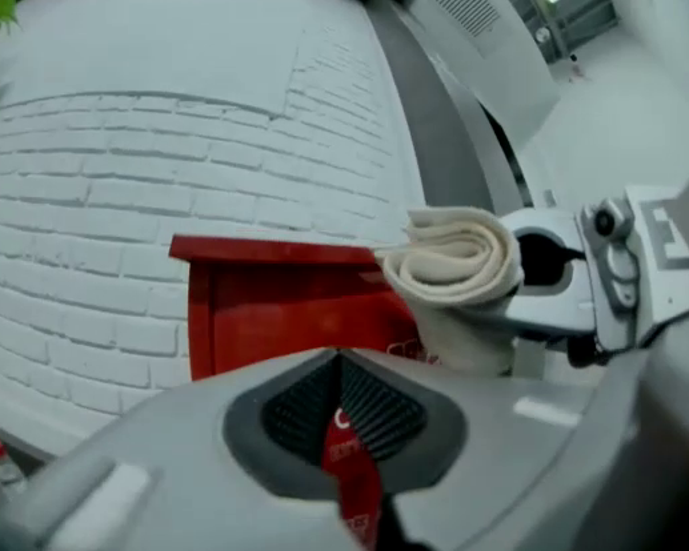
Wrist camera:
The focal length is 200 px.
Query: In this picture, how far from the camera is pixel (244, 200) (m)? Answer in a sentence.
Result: In camera coordinates, pixel (244, 200) has a depth of 0.361 m.
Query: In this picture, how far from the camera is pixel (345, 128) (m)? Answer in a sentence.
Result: In camera coordinates, pixel (345, 128) has a depth of 0.517 m.
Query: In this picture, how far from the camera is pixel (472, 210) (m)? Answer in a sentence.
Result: In camera coordinates, pixel (472, 210) has a depth of 0.089 m.
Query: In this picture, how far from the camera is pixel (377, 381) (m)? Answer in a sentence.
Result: In camera coordinates, pixel (377, 381) has a depth of 0.079 m.
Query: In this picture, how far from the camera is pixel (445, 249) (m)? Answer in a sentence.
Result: In camera coordinates, pixel (445, 249) has a depth of 0.106 m.
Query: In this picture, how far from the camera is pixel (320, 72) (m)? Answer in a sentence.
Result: In camera coordinates, pixel (320, 72) has a depth of 0.498 m.
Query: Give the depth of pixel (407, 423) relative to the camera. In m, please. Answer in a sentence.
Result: By my estimate, pixel (407, 423) is 0.059 m from the camera.
